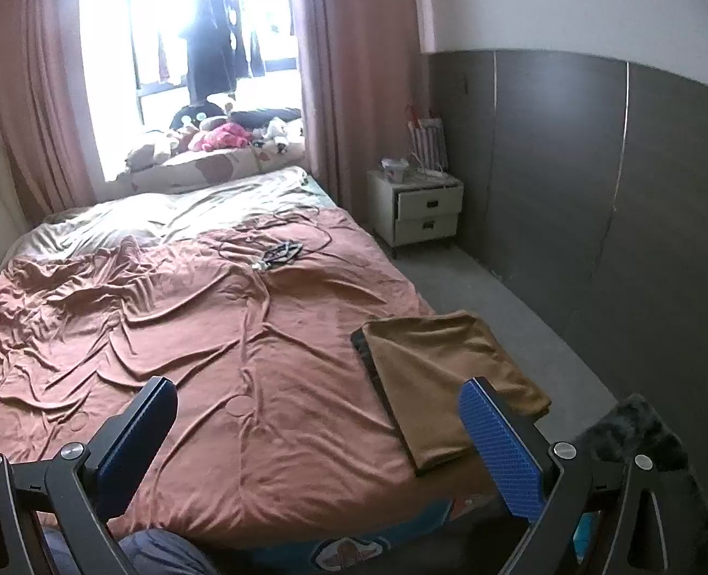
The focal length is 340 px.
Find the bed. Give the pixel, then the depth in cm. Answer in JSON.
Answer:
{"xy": [192, 330], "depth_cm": 63.7}

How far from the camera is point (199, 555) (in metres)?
0.28

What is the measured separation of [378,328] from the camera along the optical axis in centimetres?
60.5

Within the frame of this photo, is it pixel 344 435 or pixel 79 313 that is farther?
pixel 79 313

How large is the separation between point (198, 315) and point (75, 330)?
327mm

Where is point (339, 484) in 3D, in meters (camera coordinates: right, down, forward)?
(-0.013, 0.250, 0.389)

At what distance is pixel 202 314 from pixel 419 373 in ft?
1.50

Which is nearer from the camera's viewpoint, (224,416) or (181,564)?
(181,564)

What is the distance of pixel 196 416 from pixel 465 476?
40.7cm

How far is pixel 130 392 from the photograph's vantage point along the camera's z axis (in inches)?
19.07

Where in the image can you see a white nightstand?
(423, 207)

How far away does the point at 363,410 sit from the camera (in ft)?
1.61

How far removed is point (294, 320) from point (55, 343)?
57.5 centimetres

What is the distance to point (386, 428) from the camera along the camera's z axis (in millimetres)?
463

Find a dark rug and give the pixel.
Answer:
(644, 433)

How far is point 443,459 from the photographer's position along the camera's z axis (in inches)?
15.63

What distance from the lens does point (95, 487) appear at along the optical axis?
0.189ft

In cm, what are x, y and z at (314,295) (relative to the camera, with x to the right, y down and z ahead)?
(-8.6, 1.8, 75.3)

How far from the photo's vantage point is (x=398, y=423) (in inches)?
17.70

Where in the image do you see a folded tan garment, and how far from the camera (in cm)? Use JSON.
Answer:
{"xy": [448, 379], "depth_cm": 49.9}

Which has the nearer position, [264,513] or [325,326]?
[264,513]
